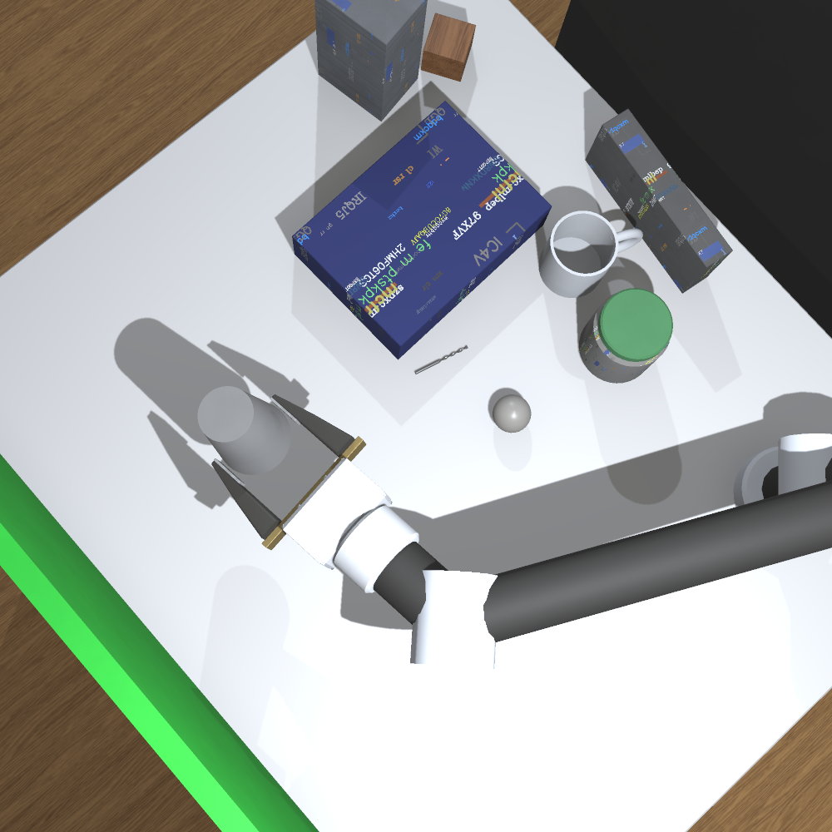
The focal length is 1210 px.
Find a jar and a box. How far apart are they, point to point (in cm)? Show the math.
Jar: at (626, 335), depth ≈ 118.4 cm
Box: at (420, 229), depth ≈ 123.9 cm
Difference in the image plane ≈ 23.1 cm
Depth difference = 123.9 − 118.4 = 5.5 cm
Straight-line distance = √(difference in the image plane² + depth difference²) = √(23.1² + 5.5²) = 23.7 cm
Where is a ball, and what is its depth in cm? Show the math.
Position in the image: (512, 413)
Edge pixels: (492, 413), (530, 413)
Apparent size = 530 − 492 = 38 px
Real size ≈ 3.8 cm
Distance from the camera = focal length × real size / apparent size = 1210 × 3.8 / 38 = 121.0 cm
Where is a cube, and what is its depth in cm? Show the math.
Position in the image: (448, 47)
Edge pixels: (439, 75), (456, 19)
Apparent size = √((456 − 439)² + (75 − 19)²) = 59 px
Real size ≈ 6.1 cm
Distance from the camera = focal length × real size / apparent size = 1210 × 6.1 / 59 = 125.1 cm
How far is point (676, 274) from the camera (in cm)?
128.6
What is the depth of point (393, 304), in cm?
122.2
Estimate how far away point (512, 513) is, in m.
1.248
